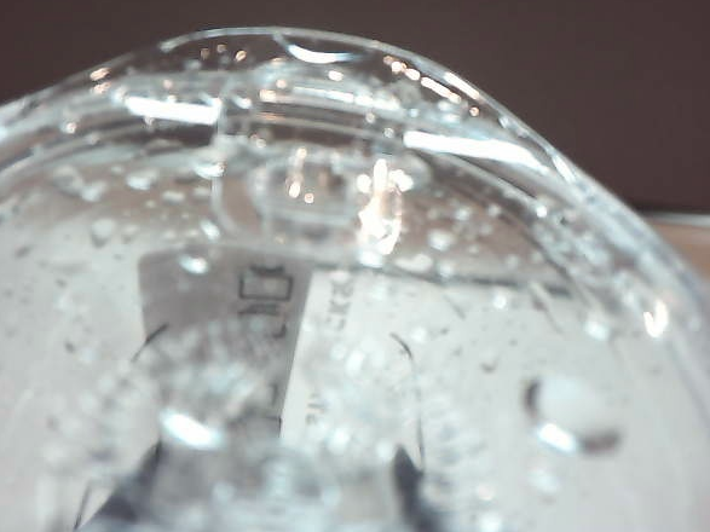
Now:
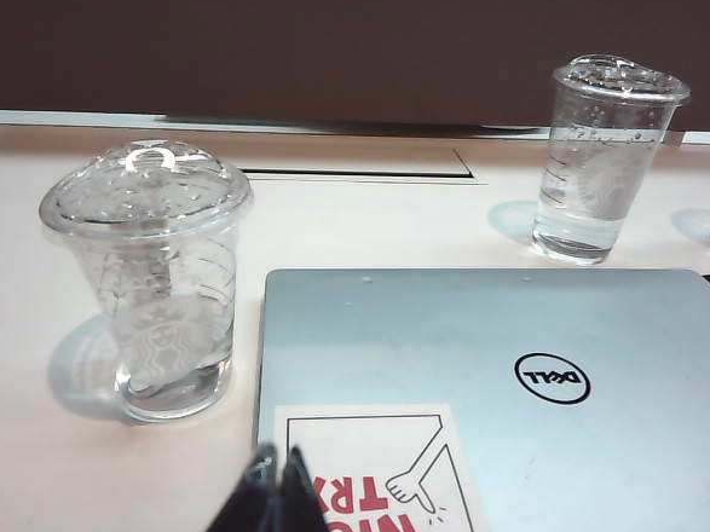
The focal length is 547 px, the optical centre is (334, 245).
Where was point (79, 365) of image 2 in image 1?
out of view
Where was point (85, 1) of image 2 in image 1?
[113, 11]
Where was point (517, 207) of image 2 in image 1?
out of view
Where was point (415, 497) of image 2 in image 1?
out of view
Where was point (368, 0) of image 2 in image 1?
[512, 27]
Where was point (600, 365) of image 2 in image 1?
out of view
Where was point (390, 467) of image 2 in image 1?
out of view
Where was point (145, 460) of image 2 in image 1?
out of view
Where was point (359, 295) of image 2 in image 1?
out of view
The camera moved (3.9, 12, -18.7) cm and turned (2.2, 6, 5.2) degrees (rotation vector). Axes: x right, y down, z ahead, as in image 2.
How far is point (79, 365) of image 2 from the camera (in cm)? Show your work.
In image 1: out of view, so can't triangulate
Depth by eye ≈ 32.8 cm
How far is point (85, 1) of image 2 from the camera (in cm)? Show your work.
In image 1: (113, 11)
Lens distortion: small
Without the rotation = (113, 11) rotated by (-2.2, -6, -5.2) degrees = (27, 48)
Parallax in x = 27 - 85 = -58 px
Pixels from centre = 27 - 334 = -307 px
Depth = (focal length × move right - pixels from centre × move ahead) / parallax = (547 × 3.9 - (-307) × (-18.7)) / (-58) = (2133.3 - 5740.9) / (-58) = -3607.6 / (-58) = 62.2 cm
